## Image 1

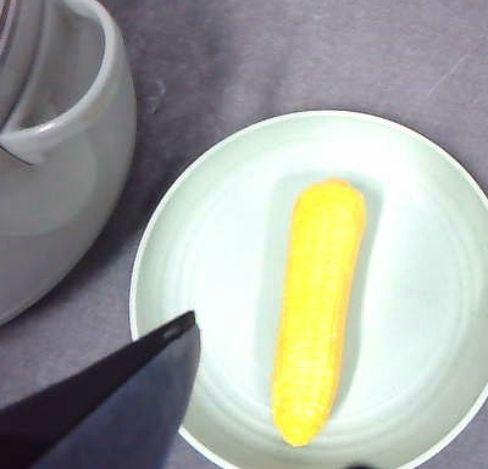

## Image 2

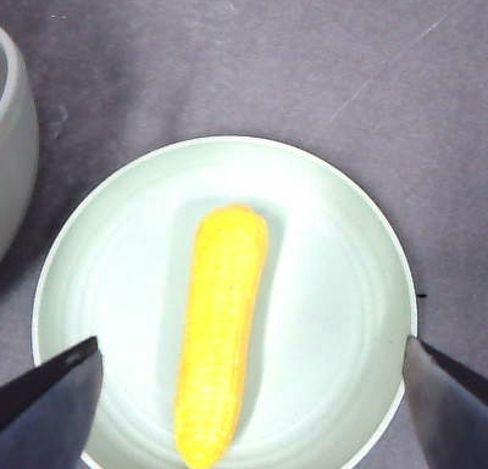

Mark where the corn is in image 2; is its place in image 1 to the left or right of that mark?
Right.
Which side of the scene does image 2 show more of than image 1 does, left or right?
Right.
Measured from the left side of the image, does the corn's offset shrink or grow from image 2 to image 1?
Grow.
